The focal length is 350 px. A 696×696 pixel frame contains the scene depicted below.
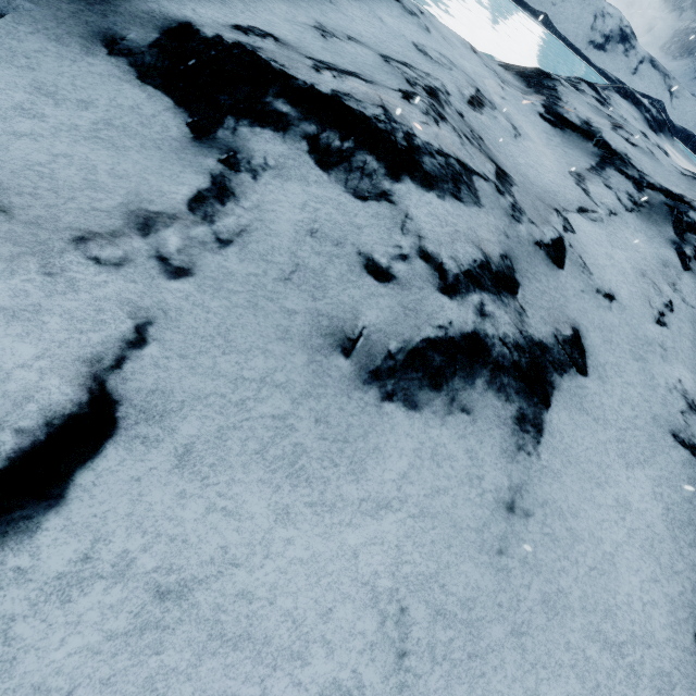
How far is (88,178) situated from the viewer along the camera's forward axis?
203 cm

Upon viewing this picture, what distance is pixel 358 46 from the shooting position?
4.51 meters

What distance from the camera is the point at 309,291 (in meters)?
2.25

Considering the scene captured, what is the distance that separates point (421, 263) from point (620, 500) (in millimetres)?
2554

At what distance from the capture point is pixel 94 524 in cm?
134

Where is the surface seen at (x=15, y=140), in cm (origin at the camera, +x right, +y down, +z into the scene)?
(-191, -119, 201)

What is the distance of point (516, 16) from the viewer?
22281 mm

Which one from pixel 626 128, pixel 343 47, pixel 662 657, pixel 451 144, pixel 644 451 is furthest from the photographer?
pixel 626 128

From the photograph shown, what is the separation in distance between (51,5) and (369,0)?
6.04m

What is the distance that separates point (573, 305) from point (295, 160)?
334cm

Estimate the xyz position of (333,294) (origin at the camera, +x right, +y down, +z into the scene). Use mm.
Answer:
(-98, -359, 2322)

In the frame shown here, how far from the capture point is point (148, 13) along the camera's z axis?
9.44ft

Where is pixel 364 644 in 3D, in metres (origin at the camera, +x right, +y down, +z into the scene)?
(0.08, 1.35, 1.58)

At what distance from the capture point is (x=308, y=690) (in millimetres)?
1418

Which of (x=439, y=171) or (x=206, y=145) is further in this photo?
(x=439, y=171)

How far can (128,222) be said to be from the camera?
1.95 m

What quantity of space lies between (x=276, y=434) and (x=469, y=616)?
142cm

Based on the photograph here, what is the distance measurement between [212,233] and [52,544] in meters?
1.68

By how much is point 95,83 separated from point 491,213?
11.7 ft

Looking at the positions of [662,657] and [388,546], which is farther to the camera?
[662,657]

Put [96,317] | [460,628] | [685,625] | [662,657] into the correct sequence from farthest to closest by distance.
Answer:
[685,625], [662,657], [460,628], [96,317]

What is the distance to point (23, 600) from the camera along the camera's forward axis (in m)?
1.18

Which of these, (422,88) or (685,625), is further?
(422,88)
